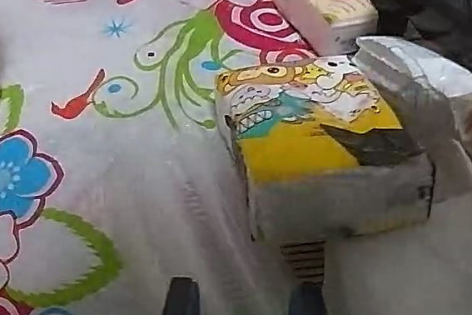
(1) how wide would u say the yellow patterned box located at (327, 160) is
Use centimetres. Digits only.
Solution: 4.7
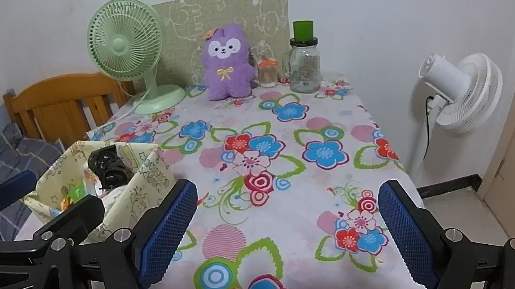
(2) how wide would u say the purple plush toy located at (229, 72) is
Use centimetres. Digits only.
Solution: 12.5
